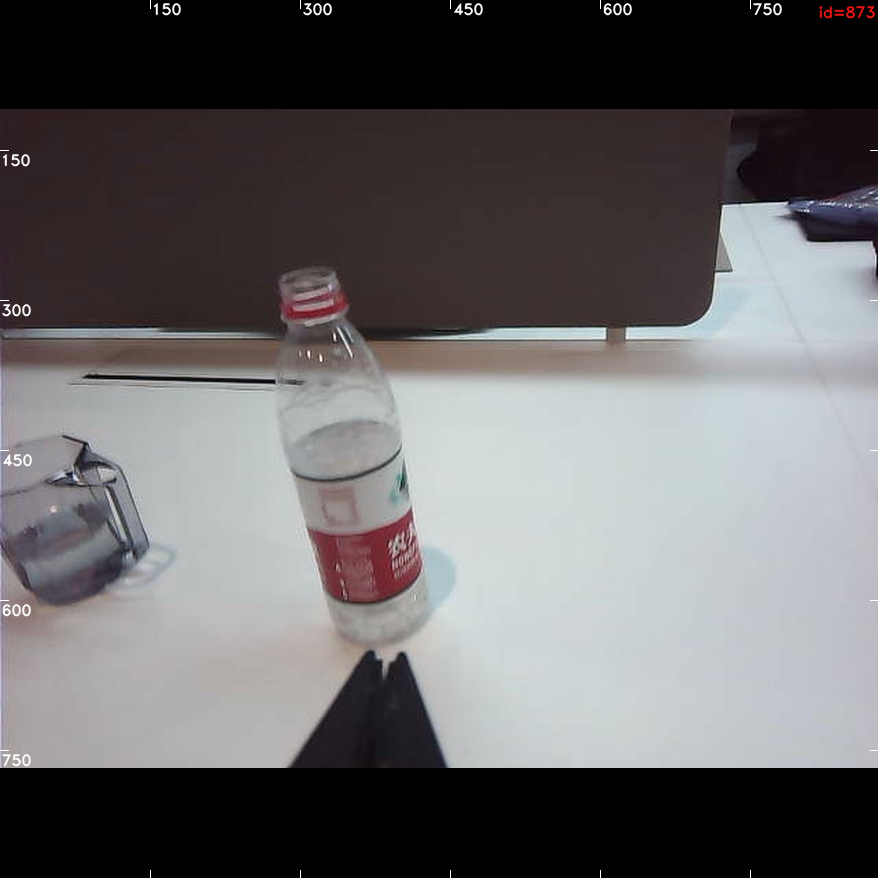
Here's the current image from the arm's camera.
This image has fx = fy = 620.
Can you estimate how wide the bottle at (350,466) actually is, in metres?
0.060 m

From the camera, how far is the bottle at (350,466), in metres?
0.321 m

